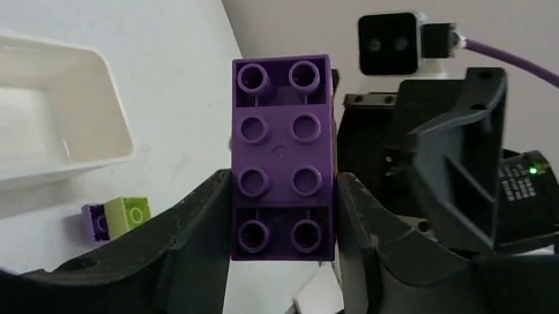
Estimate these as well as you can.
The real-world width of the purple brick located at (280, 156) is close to 3.2 centimeters.
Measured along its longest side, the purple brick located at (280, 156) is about 6.3 centimeters.
